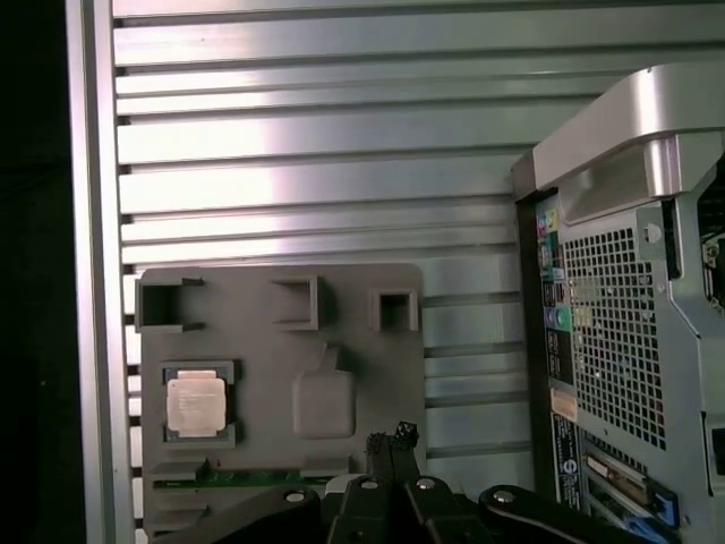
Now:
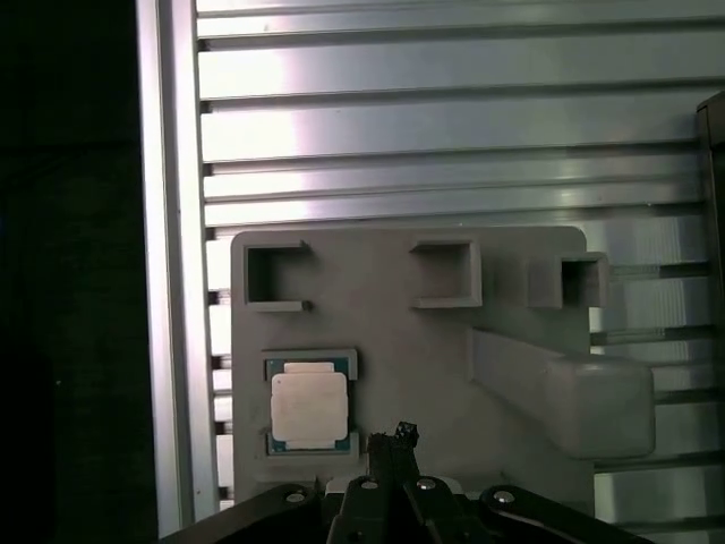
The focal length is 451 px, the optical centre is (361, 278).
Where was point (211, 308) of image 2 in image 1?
[127, 328]
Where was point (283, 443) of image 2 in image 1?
[177, 433]
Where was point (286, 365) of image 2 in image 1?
[179, 372]
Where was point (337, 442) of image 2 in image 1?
[217, 432]
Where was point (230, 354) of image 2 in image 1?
[140, 363]
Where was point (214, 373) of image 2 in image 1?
[129, 378]
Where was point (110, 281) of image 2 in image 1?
hidden
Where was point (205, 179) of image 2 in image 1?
[123, 227]
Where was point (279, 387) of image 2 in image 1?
[173, 389]
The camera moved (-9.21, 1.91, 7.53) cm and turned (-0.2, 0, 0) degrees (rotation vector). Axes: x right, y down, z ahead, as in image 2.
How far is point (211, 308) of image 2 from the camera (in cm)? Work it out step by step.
Same point in image 1: (127, 328)
Lens distortion: small
With the camera's turn undone = (127, 328) rotated by (0.2, 0, 0) degrees = (127, 326)
Shift in x = 127 - 211 = -84 px
Pixels from centre = 127 - 361 = -234 px
Depth = (focal length * move right - pixels from centre * move ahead) / shift = (451 * (-9.21) - (-234) * 7.53) / (-84) = (-4153.71 - (-1762.02)) / (-84) = -2391.69 / (-84) = 28.5 cm
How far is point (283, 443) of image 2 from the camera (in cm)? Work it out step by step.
Same point in image 1: (177, 433)
Lens distortion: small
With the camera's turn undone = (177, 433) rotated by (0.2, 0, 0) degrees = (177, 431)
Shift in x = 177 - 283 = -106 px
Pixels from centre = 177 - 361 = -184 px
Depth = (focal length * move right - pixels from centre * move ahead) / shift = (451 * (-9.21) - (-184) * 7.53) / (-106) = (-4153.71 - (-1385.52)) / (-106) = -2768.19 / (-106) = 26.1 cm
